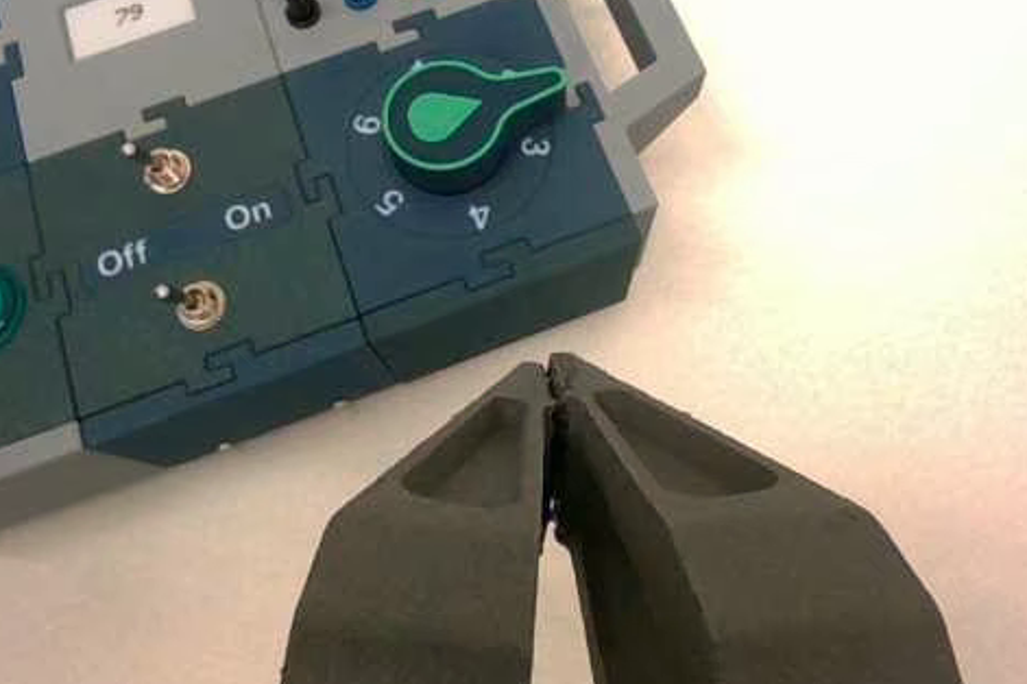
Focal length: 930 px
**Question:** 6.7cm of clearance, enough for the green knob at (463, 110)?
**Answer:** Yes

